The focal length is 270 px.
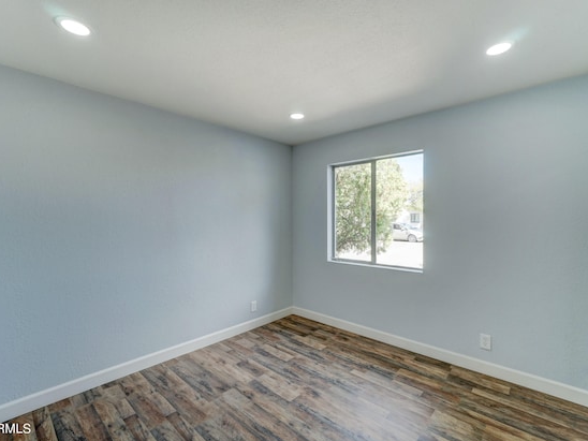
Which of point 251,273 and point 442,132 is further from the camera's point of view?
point 251,273

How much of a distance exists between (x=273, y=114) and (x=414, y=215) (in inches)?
73.4

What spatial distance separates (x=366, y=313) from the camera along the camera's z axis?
3266 mm

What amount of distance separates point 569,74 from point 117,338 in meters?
4.26

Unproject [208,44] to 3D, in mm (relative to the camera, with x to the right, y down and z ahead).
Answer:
(-530, -1097, 1704)

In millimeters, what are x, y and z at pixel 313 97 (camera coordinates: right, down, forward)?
(180, -1109, 2445)

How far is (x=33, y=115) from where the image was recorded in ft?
6.86

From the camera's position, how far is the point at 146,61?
6.23 feet

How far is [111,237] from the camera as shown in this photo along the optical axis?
2435mm

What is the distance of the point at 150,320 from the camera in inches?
105

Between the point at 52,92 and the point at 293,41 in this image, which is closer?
the point at 293,41

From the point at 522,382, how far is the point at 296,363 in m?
1.93

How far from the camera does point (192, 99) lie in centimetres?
249

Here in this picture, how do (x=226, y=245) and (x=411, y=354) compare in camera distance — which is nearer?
(x=411, y=354)

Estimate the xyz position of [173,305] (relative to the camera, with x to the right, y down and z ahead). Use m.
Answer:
(-1.24, 0.88, 2.82)

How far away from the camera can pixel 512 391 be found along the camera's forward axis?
2.20 meters

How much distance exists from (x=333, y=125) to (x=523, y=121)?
1.76 metres

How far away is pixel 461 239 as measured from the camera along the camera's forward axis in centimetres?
258

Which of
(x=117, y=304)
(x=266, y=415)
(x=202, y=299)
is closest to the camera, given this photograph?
(x=266, y=415)

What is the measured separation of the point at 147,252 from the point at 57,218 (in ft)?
2.42

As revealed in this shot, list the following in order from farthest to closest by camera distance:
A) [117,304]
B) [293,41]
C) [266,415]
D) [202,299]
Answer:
[202,299], [117,304], [266,415], [293,41]

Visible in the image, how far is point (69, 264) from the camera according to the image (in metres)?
2.22

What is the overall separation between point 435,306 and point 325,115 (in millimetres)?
2264
